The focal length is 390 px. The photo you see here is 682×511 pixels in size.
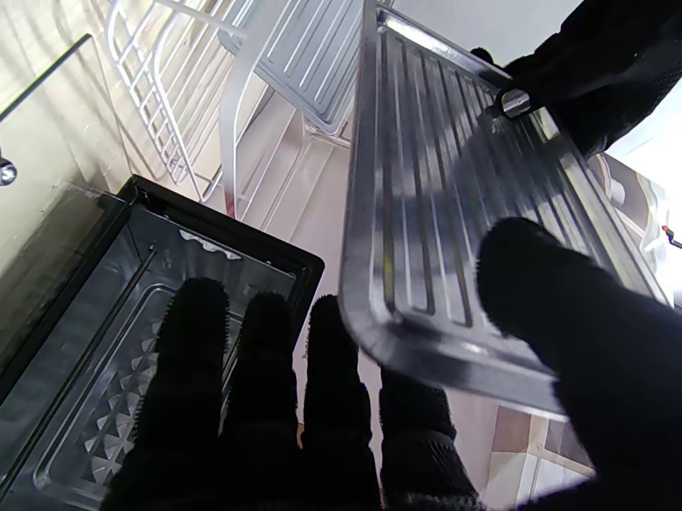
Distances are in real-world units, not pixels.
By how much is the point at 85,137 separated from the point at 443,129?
0.771 feet

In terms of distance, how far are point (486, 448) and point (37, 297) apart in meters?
0.638

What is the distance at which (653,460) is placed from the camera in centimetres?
4.6

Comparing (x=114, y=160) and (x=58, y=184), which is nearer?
(x=58, y=184)

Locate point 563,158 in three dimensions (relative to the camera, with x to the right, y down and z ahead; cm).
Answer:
(13.0, -5.7, 22.1)

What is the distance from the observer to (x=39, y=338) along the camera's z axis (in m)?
0.259

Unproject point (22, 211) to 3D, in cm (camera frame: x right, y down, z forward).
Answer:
(-18.8, -2.6, 23.7)

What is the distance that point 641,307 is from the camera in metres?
0.051

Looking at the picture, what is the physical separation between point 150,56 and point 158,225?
0.416 ft

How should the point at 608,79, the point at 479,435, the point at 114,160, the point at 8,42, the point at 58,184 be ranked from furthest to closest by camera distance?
the point at 479,435, the point at 114,160, the point at 58,184, the point at 608,79, the point at 8,42

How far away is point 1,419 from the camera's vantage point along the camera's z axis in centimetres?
25.2

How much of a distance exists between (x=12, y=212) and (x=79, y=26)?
112 millimetres

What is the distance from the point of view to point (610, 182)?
0.894 meters

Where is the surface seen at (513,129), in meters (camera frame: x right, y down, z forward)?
(0.104, -0.075, 0.226)

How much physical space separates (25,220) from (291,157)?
0.535m

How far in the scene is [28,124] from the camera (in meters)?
0.213

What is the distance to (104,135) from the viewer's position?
0.939ft

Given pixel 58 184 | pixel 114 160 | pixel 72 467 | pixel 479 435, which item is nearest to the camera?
pixel 58 184

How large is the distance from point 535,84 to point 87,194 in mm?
320

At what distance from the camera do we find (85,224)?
31.5 cm

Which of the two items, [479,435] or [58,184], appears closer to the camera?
[58,184]

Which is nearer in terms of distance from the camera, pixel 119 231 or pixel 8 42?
pixel 8 42

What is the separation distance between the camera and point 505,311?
0.064 m
